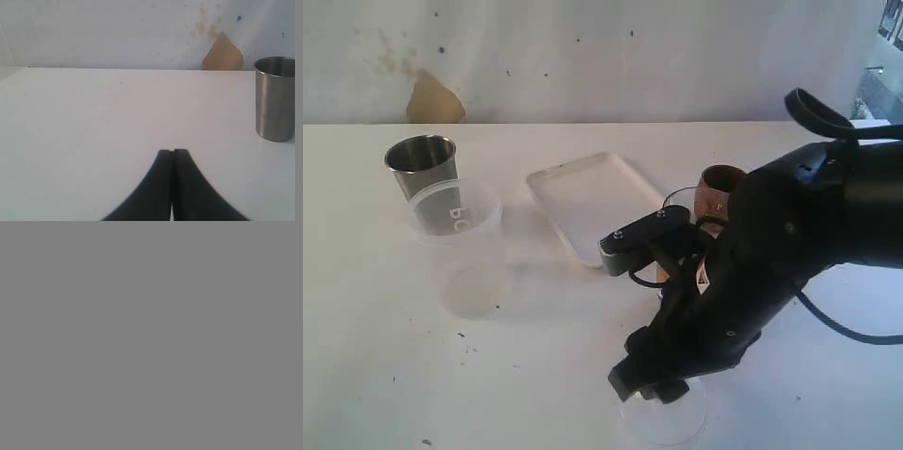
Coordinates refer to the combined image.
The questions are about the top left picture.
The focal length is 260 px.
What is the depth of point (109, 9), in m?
0.69
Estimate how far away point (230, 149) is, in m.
0.42
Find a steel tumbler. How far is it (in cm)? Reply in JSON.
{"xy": [282, 98], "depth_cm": 39.2}
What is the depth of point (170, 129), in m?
0.47
